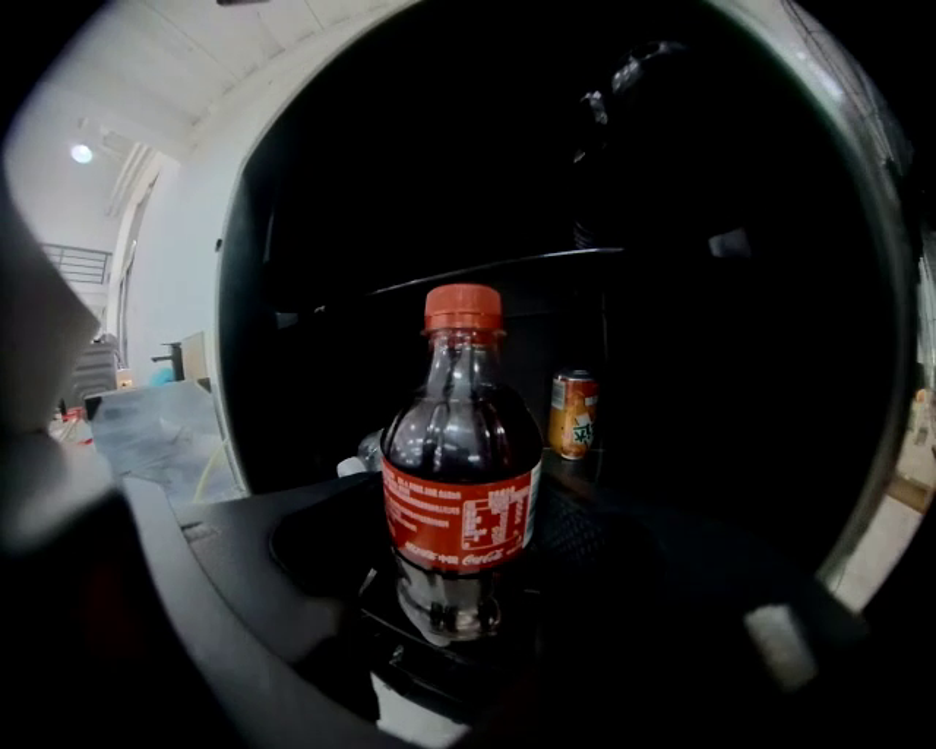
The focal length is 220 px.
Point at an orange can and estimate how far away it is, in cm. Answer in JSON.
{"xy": [572, 413], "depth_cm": 25.3}
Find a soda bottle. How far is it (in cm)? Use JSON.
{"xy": [459, 460], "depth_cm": 5.8}
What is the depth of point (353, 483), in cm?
6.9
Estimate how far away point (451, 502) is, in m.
0.055
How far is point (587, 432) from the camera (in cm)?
24.6
